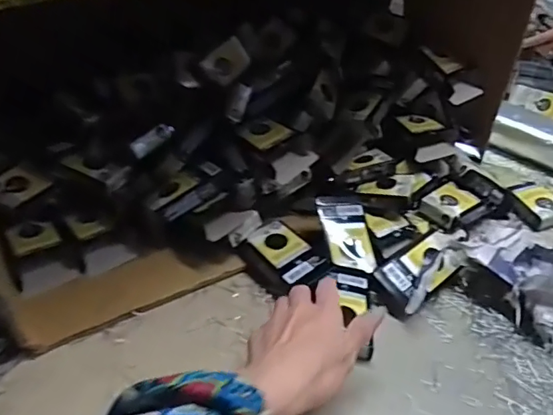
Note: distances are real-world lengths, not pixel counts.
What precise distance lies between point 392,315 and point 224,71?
0.359 meters

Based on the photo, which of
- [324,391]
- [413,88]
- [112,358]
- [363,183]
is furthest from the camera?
[413,88]

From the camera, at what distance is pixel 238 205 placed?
0.559 metres

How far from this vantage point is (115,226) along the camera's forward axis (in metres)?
0.558

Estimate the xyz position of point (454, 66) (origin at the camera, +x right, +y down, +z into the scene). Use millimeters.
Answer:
(231, -184, 639)

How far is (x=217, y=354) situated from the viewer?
46.2 cm

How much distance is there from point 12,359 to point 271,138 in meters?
0.328

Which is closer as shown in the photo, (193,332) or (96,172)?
(193,332)

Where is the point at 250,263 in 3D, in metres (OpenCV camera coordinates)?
(-0.029, 0.062, 0.553)

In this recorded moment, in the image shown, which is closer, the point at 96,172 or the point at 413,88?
the point at 96,172

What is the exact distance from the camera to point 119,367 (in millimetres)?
447

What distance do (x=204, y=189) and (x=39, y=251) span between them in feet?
0.596

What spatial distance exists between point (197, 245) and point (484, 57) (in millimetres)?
445

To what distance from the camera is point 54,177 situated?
557mm

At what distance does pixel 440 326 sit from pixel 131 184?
0.358 meters

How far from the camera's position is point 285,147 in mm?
562

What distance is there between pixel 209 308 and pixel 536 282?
0.320m

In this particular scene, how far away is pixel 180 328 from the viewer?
0.488 metres

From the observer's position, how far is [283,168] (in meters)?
0.545

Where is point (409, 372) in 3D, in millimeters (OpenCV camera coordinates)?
(121, 149, 447)

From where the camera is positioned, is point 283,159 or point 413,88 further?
point 413,88

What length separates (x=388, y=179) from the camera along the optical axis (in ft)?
1.965

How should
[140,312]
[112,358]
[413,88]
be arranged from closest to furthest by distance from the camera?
[112,358] < [140,312] < [413,88]
